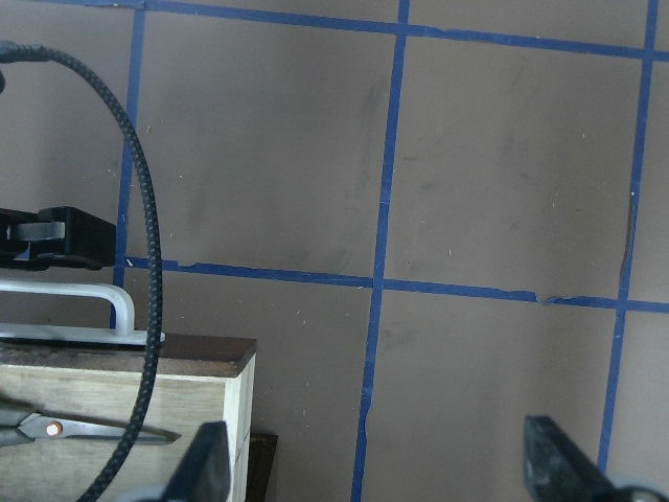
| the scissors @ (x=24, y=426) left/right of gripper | left |
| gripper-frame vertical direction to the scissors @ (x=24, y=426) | down |
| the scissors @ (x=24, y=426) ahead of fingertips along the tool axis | 16.5 cm |
